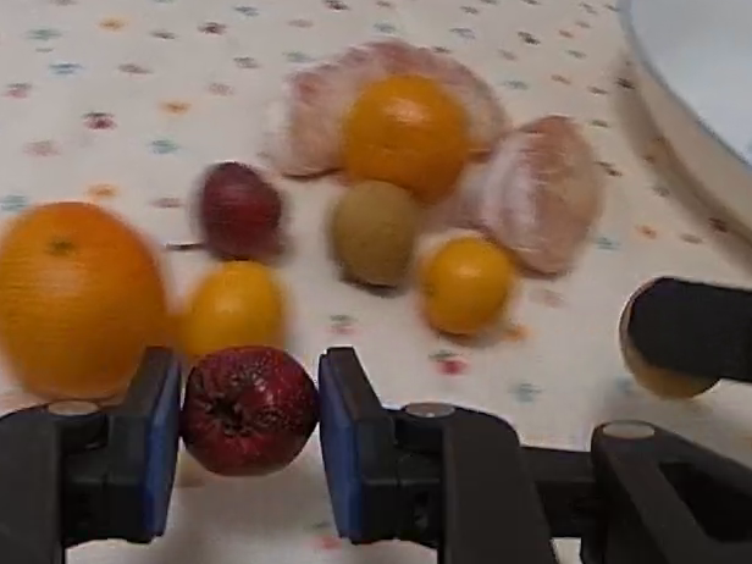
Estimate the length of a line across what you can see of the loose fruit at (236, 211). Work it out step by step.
Actual size ≈ 2.2 cm
Opposite edges: (195, 211), (285, 211)
Apparent size = 285 − 195 = 90 px
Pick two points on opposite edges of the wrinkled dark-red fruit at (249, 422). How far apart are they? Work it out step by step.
Actual size ≈ 2.1 cm
Opposite edges: (249, 347), (249, 476)
Apparent size = 476 − 347 = 129 px
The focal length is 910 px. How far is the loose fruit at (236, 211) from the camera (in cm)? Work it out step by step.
Distance from the camera = focal length × actual size / apparent size = 910 × 2.2 / 90 = 22.2 cm
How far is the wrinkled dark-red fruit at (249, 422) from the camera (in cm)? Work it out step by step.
Distance from the camera = focal length × actual size / apparent size = 910 × 2.1 / 129 = 14.8 cm
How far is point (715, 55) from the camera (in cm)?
36.8
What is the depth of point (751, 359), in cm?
12.4
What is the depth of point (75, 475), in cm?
9.9
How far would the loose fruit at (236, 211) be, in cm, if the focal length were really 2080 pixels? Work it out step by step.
Distance from the camera = focal length × actual size / apparent size = 2080 × 2.2 / 90 = 50.8 cm
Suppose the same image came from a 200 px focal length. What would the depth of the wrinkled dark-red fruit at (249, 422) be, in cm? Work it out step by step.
Distance from the camera = focal length × actual size / apparent size = 200 × 2.1 / 129 = 3.3 cm
